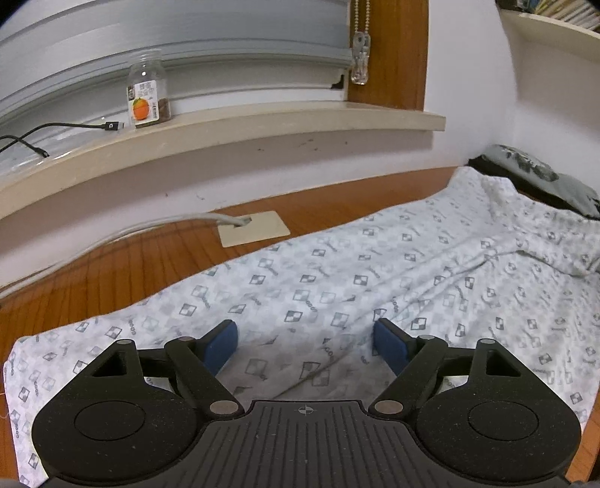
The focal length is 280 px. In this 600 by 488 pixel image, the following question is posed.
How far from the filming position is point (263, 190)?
34.1 cm

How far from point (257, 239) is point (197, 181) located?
104 mm

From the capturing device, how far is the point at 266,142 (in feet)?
1.019

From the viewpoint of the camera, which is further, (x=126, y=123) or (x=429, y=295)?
(x=126, y=123)

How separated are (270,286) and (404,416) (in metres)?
0.147

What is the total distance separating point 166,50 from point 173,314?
0.981ft

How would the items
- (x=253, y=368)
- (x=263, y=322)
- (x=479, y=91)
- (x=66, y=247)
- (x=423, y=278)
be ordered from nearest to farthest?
1. (x=253, y=368)
2. (x=263, y=322)
3. (x=423, y=278)
4. (x=66, y=247)
5. (x=479, y=91)

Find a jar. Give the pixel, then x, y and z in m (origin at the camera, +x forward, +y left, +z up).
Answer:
(148,92), at (0.218, 0.162, 0.169)

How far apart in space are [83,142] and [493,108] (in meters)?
0.838

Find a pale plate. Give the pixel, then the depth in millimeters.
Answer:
[255, 229], 282 millimeters

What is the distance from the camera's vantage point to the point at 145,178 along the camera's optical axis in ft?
0.830

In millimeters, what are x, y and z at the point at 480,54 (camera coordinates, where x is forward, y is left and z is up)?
(419, -396, 459)

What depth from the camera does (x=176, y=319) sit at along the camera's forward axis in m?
0.164

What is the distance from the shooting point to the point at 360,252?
9.09 inches

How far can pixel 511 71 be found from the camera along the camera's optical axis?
51.4 cm

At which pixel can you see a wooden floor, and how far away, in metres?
(113,270), 0.220 metres

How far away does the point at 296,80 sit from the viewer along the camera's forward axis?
374 millimetres

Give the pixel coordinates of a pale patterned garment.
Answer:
(338, 285)

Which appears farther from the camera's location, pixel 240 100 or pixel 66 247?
pixel 240 100

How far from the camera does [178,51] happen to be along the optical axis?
0.241m

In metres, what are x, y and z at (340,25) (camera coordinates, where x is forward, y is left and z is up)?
(0.327, -0.053, 0.363)

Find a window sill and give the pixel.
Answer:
(225, 131)
